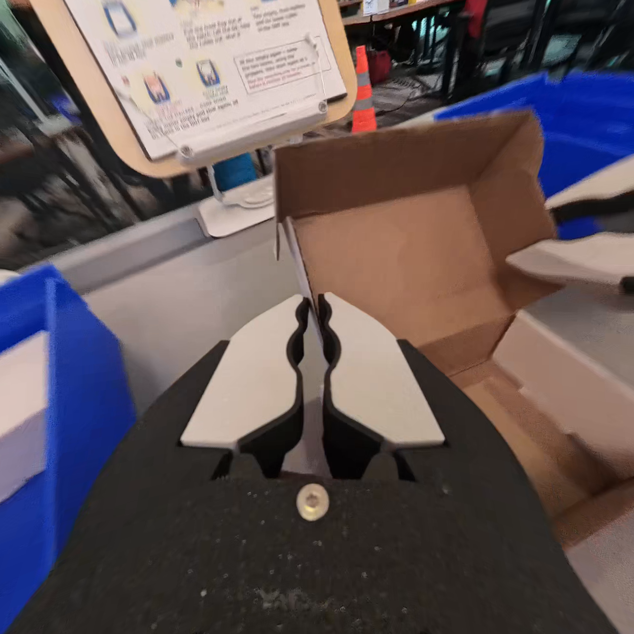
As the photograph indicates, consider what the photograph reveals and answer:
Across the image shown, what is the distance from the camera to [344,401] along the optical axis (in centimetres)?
7.2

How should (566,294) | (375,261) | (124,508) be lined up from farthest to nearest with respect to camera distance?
(566,294)
(375,261)
(124,508)

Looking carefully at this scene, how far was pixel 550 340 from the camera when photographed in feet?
0.554

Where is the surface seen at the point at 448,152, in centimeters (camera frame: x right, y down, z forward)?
(7.8, -9.8, 15.8)

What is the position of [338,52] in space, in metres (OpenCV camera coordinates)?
(0.029, -0.366, 0.367)

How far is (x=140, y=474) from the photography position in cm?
5.6

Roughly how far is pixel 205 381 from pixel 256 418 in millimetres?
21

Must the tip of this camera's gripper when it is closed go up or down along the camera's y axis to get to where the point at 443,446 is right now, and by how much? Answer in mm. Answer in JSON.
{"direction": "down", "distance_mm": 40}

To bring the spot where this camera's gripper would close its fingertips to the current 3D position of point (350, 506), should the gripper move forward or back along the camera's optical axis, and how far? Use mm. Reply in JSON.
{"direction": "back", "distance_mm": 95}

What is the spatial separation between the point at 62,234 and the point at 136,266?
2599 millimetres

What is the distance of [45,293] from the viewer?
0.880 ft

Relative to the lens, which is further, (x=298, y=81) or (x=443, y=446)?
(x=298, y=81)

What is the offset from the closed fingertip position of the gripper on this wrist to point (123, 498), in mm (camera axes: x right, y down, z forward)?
(-37, 46, -90)

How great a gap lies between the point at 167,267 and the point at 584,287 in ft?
1.505

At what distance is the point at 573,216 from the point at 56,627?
237 millimetres

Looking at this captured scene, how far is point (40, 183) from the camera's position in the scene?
1.989 meters

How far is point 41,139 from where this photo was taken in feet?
4.964

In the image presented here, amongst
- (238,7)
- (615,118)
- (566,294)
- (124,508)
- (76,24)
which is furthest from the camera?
(615,118)

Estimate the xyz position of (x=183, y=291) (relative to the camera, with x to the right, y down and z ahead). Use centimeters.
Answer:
(-18.2, -3.5, 36.2)

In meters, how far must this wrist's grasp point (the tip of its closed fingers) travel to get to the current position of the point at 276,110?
0.343

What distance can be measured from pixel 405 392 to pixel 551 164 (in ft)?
1.097

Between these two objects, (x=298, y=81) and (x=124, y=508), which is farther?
(x=298, y=81)

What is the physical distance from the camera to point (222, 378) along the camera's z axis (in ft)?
0.260

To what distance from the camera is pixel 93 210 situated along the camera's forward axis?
7.348 feet

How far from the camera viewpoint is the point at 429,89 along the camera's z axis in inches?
122.09

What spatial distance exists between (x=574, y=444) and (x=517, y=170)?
0.174 metres
